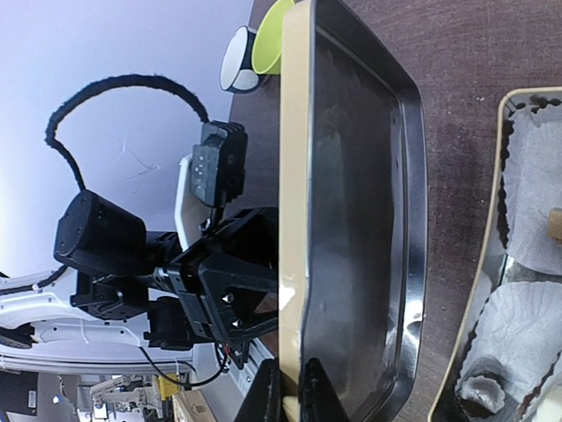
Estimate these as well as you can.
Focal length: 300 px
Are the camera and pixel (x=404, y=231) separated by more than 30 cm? no
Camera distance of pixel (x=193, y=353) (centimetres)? 72
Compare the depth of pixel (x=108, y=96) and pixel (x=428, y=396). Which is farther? pixel (x=108, y=96)
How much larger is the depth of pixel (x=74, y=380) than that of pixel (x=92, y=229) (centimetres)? 47
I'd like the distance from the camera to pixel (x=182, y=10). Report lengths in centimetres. 57
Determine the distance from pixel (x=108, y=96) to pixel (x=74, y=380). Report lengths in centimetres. 80
